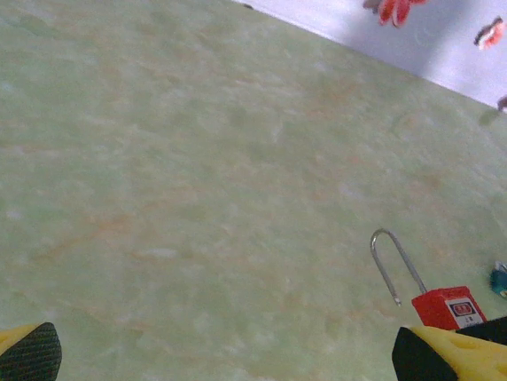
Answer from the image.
If the gripper moved right, as seen from its wrist camera, would that carry it toward the shackle?
=> yes
Answer false or true: in the wrist camera view, the gripper is to the left of the shackle.
=> true
